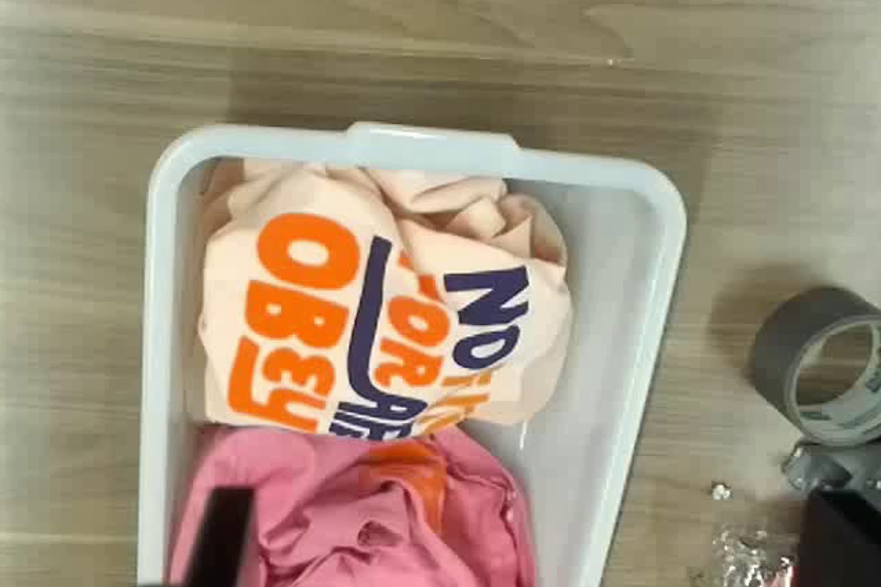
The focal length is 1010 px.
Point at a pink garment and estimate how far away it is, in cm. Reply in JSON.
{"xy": [388, 518], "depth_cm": 61.8}
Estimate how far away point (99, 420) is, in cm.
64.1
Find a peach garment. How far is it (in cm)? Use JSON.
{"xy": [382, 273], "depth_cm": 52.1}
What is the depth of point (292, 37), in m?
0.55
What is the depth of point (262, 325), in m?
0.54
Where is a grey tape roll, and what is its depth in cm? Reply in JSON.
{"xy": [823, 312], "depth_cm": 60.8}
